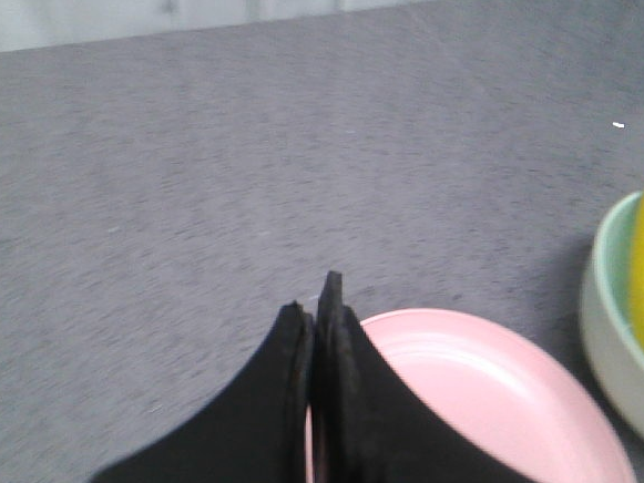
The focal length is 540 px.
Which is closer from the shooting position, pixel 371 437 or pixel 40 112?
pixel 371 437

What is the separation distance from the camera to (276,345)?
0.102 m

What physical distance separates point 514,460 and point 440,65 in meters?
0.418

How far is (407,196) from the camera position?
0.468 metres

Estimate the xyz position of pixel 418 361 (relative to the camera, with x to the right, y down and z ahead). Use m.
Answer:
(0.063, 0.079, 0.360)

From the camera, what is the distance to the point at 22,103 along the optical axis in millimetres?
506

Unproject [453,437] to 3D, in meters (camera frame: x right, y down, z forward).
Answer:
(0.017, 0.025, 0.072)

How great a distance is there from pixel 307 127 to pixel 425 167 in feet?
0.386

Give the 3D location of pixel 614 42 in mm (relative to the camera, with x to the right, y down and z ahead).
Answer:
(348, -237, 643)

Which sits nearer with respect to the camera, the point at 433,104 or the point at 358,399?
the point at 358,399

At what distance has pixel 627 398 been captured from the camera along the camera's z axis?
296mm

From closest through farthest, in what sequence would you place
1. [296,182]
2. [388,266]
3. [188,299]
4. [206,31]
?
[188,299] → [388,266] → [296,182] → [206,31]

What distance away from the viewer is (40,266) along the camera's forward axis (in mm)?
399

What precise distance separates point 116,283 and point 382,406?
0.353 m

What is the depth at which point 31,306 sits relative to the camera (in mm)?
378

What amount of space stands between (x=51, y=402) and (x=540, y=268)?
35.5cm

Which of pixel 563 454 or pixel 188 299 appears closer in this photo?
pixel 563 454

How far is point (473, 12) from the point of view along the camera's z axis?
0.668 meters

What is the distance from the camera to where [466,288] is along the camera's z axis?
0.409 meters

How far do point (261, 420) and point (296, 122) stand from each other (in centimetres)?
46.7

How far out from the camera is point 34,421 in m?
0.332

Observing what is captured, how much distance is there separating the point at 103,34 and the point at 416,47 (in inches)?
13.49

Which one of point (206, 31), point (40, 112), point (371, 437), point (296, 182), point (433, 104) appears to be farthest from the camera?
point (206, 31)
